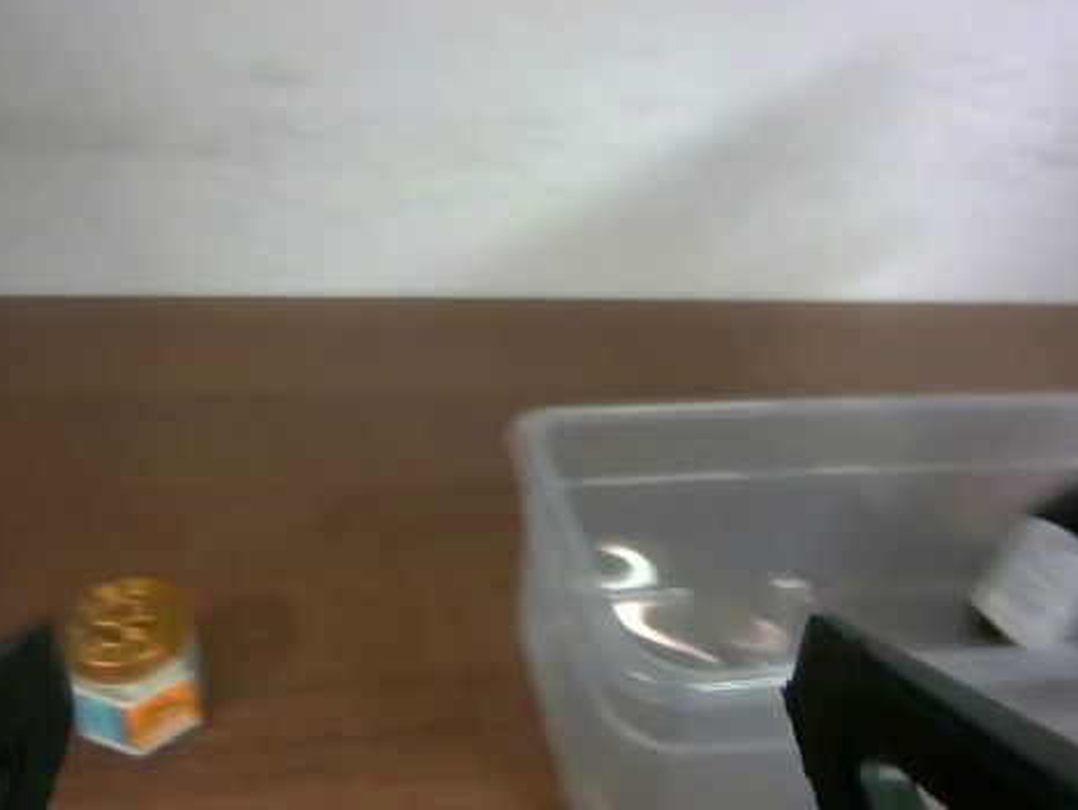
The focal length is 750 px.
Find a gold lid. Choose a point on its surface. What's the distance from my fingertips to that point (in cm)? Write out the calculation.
Where the fingertips would meet: pixel (432, 661), depth: about 9.5 cm
Gold lid: pixel (128, 626), depth: about 25.2 cm
Ahead = object depth - fingertip depth = 25.2 - 9.5 = 15.7 cm
Right of the fingertips: about -10.4 cm
Down from the fingertips: about 4.4 cm
Straight-line distance = sqrt(ahead^2 + right^2 + down^2) = sqrt(15.7^2 + (-10.4)^2 + 4.4^2) = 19.3 cm
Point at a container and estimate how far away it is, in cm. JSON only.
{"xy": [729, 517], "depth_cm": 32.8}
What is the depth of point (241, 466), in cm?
41.6
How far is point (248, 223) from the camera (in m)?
0.592
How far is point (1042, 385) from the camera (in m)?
0.555
